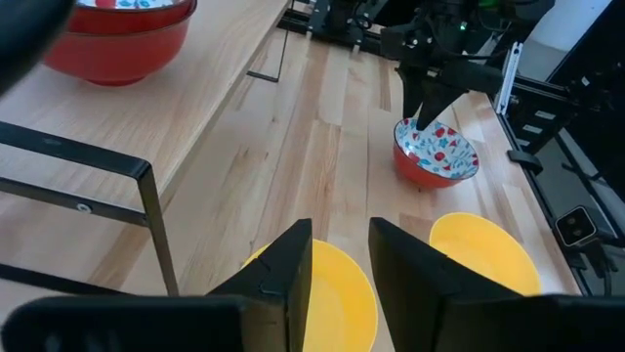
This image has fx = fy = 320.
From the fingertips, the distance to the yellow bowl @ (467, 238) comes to 31.4 cm.
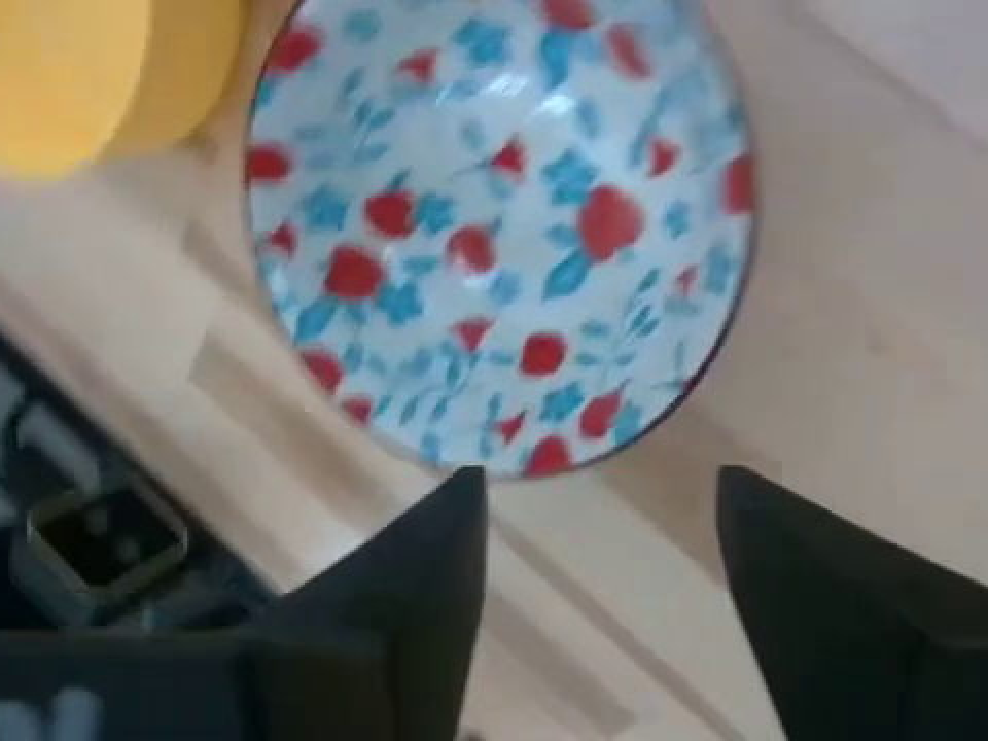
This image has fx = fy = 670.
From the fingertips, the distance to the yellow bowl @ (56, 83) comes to 24.2 cm.
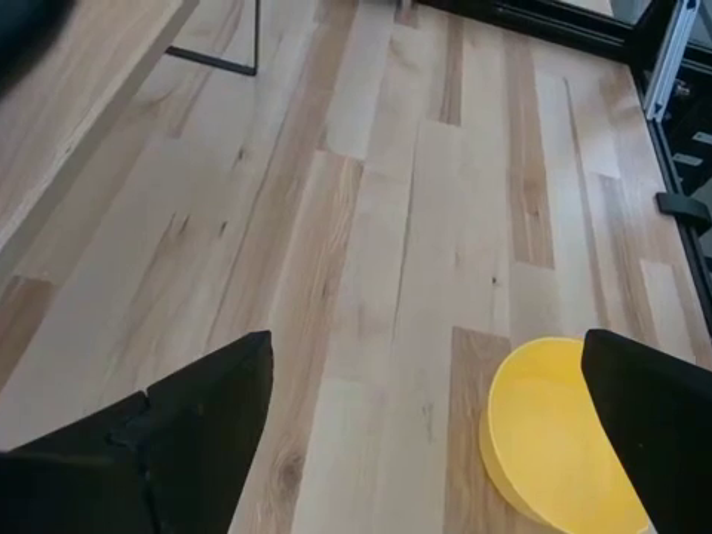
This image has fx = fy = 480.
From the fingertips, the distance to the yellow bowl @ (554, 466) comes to 24.6 cm.
